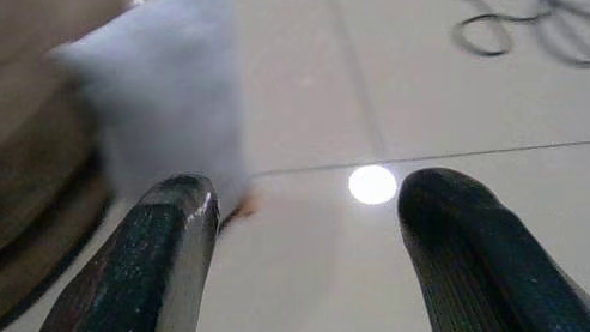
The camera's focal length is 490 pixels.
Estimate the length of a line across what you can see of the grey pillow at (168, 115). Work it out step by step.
Physical size: about 19.7 cm
Endpoints: (101, 145), (237, 85)
Size in pixels = sqrt((237 - 101)^2 + (145 - 85)^2) = 149 px
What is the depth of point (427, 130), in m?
0.965
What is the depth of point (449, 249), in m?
0.079
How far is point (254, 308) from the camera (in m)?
0.754
